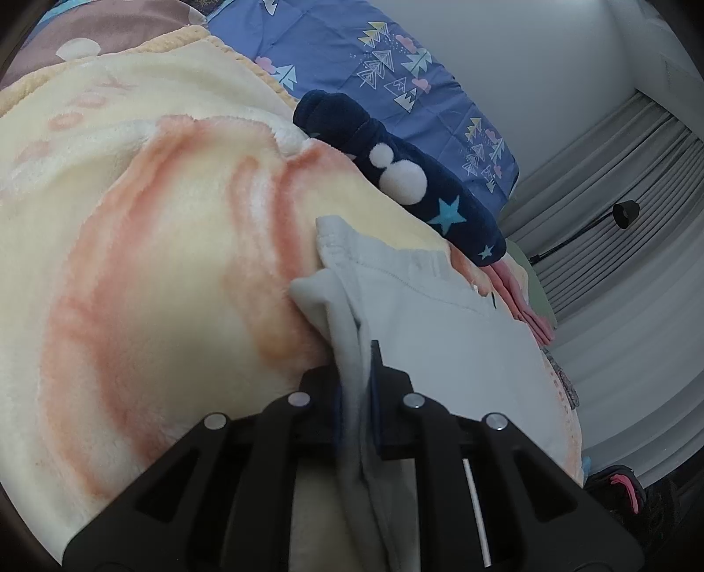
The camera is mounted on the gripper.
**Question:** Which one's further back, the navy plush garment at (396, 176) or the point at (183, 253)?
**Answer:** The navy plush garment at (396, 176).

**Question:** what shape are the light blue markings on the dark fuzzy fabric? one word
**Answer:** stars

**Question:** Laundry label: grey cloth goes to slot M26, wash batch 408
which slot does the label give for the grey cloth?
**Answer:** slot M26

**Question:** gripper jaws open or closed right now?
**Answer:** closed, pinching grey cloth

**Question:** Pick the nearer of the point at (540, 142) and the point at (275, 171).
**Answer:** The point at (275, 171).

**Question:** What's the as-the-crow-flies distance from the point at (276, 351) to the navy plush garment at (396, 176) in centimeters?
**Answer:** 27.4 cm.

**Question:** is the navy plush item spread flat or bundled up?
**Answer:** bundled up

